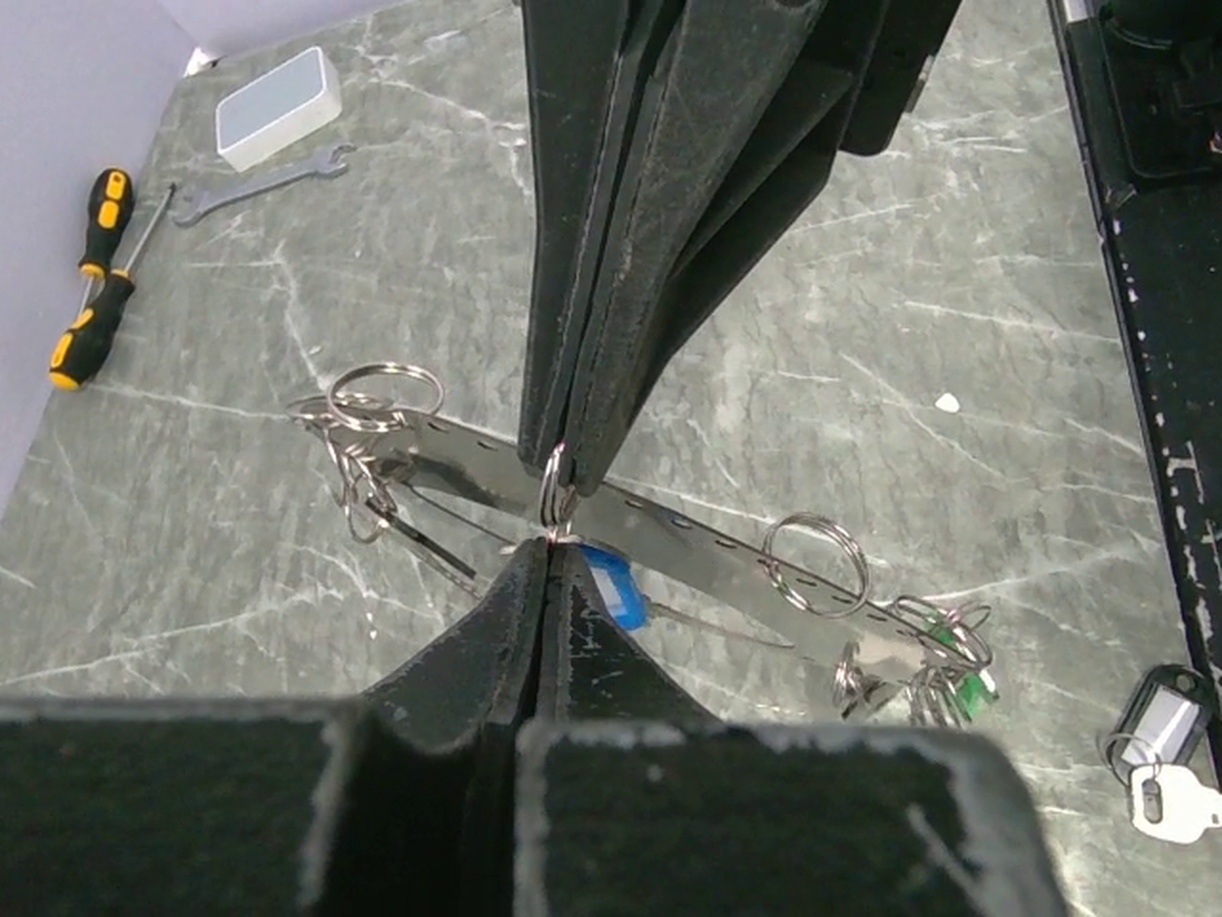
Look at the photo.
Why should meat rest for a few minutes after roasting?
Resting helps the meat hold on to its juices, so it stays moister when sliced.
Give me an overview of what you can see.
Black gripper fingers meet at a metal ring in the middle of a grey-green marbled surface, over a shiny metal strip with several rings and coloured tags. Two black and yellow screwdrivers, a wrench and a white box lie towards the upper left. A key with a black tag is at the lower right.
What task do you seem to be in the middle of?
I seem to be handling metal rings on a shiny metal strip, with two sets of black gripper fingers meeting at one of them.
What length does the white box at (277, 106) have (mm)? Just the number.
112
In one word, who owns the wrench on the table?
Unknown
